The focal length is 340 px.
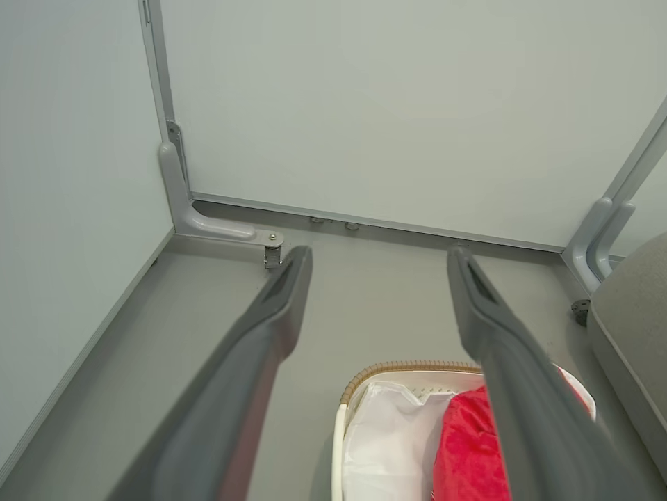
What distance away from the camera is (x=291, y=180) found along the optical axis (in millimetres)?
812

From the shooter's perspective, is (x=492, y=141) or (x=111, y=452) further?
(x=492, y=141)

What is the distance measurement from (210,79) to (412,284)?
0.614m

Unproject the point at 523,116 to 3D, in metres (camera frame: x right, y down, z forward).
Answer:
(0.394, -0.279, 0.663)

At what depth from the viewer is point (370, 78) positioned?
2.165 ft

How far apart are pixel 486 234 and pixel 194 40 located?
2.522 ft

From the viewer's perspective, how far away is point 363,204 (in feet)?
2.723

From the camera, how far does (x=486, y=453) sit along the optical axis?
405 mm

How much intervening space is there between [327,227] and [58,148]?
0.620 meters

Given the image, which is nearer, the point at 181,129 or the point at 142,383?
the point at 142,383

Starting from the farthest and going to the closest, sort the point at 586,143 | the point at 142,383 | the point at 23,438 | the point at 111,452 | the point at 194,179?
the point at 194,179, the point at 586,143, the point at 142,383, the point at 111,452, the point at 23,438

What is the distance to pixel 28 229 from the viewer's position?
0.385m

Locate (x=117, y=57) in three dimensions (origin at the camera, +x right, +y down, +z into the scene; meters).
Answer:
(-0.301, -0.269, 0.495)

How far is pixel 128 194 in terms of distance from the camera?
0.569 meters

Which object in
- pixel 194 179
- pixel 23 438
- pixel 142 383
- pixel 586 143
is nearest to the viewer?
pixel 23 438

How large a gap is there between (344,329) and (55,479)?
482 mm

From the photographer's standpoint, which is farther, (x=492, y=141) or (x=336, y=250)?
(x=336, y=250)

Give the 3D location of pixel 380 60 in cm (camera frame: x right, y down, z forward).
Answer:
(8.9, -36.0, 63.8)

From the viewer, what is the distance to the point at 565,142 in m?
0.683

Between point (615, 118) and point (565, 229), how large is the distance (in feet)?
0.920

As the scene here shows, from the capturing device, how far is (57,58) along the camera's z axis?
393mm

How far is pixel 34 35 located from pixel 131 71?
181mm

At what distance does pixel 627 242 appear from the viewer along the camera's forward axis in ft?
2.653
